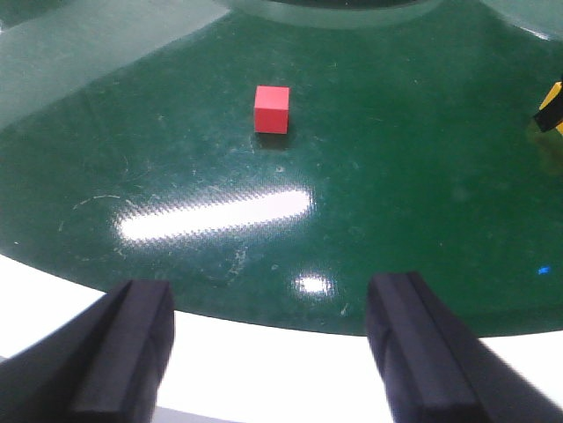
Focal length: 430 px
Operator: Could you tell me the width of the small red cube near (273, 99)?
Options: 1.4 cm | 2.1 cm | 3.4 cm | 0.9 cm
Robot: 3.4 cm
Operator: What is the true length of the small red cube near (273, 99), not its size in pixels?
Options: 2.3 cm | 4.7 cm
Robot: 4.7 cm
